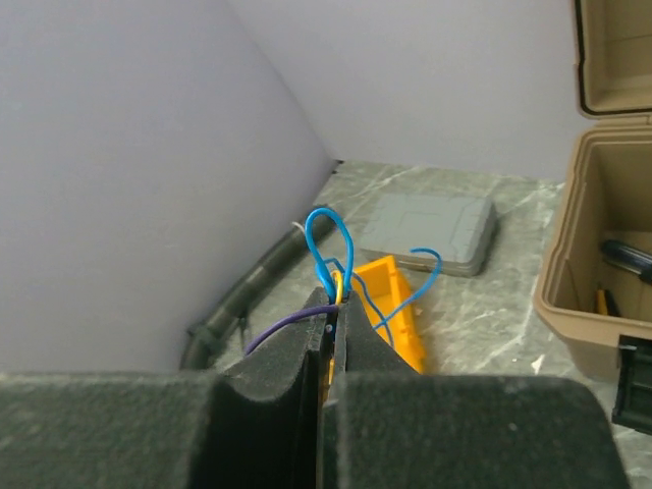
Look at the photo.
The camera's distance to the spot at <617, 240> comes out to 53 centimeters.
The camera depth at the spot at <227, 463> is 4 centimeters.
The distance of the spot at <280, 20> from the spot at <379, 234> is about 38 centimeters.
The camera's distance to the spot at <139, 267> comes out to 72 centimeters.
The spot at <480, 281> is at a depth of 62 centimeters.
